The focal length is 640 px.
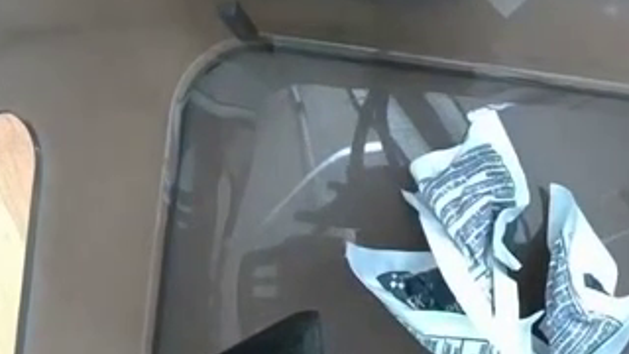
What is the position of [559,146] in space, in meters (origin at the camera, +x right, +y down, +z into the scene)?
(0.065, -0.008, 0.163)

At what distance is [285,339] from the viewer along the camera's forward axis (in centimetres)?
9.2

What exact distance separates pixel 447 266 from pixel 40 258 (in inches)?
4.18

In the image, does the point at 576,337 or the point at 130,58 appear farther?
the point at 130,58

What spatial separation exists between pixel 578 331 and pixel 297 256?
0.07 metres

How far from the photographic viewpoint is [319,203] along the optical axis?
6.72 inches

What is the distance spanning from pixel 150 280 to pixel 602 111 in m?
0.13

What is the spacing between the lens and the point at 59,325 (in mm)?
179

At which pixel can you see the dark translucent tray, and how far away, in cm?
(38, 63), 12.2 cm

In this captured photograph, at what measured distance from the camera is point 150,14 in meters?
0.16

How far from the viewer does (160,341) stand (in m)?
0.17

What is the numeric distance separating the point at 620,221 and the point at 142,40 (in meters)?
0.13

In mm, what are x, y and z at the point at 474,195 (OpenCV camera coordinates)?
(37, 4, 145)

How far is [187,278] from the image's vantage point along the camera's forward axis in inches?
6.86

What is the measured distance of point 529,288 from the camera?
15.7 cm

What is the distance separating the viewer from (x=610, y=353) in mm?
138

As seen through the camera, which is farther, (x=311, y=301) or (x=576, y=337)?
(x=311, y=301)
